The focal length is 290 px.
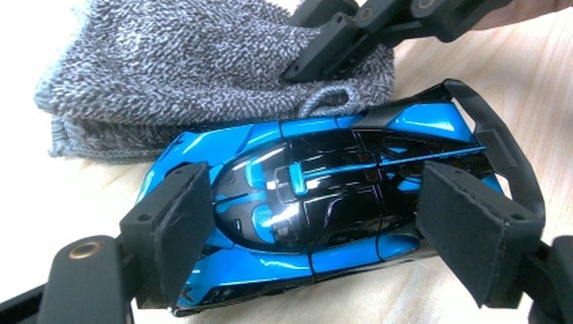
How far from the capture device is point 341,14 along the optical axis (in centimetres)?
11.2

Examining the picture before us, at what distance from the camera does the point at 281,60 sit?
129 millimetres

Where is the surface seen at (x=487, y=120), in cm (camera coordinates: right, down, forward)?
(8.2, -1.7, 12.0)

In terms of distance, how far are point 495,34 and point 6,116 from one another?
28.8 cm

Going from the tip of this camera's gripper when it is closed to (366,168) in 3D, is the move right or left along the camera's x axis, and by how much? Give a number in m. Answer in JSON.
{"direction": "right", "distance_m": 0.019}

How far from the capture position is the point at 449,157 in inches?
4.43

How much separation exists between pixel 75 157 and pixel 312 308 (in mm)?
125

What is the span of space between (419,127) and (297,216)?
0.065 meters

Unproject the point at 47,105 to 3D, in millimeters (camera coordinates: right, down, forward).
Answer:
(-84, -20, 103)

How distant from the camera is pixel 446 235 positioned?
77 millimetres

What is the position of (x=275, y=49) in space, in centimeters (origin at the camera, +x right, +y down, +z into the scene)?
(-0.5, -4.9, 12.6)

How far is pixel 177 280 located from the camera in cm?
6.9

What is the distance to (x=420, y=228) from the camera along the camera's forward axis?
9.9 centimetres

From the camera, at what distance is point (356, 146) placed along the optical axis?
0.108 m

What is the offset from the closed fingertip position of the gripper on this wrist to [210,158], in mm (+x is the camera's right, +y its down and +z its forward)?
(-39, -9, 0)

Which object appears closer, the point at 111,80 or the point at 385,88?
the point at 111,80

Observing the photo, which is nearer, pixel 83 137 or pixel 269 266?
pixel 269 266

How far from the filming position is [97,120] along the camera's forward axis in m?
0.116

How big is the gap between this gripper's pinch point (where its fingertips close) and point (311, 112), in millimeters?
34

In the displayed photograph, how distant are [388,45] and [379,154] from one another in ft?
0.144

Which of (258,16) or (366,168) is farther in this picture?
(258,16)

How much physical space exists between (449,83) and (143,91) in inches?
4.92

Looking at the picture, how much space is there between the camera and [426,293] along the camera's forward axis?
0.119 m

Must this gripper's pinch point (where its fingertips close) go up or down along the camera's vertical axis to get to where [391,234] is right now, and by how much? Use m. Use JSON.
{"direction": "down", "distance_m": 0.018}

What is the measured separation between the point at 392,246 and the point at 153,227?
79 mm
